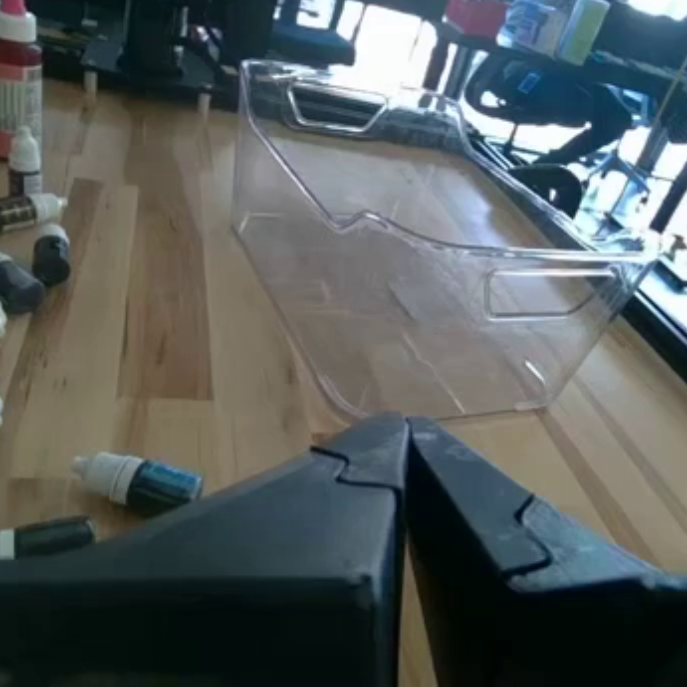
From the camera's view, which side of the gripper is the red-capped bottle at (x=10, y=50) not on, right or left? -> Right.
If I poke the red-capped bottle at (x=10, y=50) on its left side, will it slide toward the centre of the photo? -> Yes.
